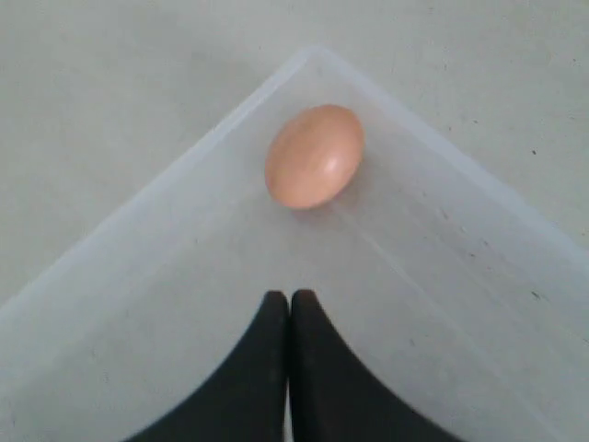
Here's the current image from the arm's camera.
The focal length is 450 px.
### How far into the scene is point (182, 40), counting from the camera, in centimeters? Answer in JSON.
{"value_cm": 30.6}

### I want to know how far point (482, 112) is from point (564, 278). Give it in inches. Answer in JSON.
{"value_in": 3.6}

